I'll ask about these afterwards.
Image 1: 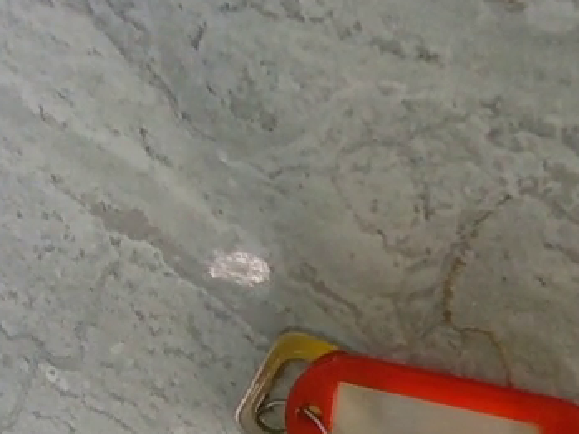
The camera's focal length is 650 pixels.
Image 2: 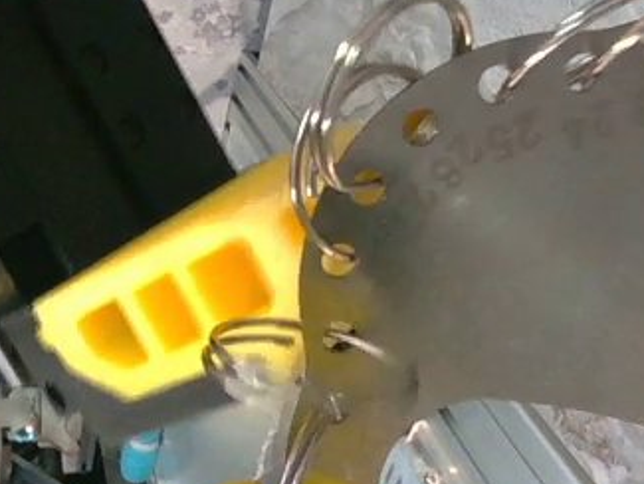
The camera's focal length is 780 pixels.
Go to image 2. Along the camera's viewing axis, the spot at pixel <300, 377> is ten centimetres out.
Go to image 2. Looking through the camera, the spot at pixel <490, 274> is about twelve centimetres away.
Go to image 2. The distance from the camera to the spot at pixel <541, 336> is thirteen centimetres.
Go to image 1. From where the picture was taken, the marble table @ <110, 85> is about ten centimetres away.
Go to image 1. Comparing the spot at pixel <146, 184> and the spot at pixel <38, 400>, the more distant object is the spot at pixel <38, 400>.
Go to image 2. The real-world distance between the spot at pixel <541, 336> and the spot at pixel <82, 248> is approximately eight centimetres.
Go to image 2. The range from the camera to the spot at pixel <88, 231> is fourteen centimetres.
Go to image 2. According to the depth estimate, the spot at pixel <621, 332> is thirteen centimetres from the camera.
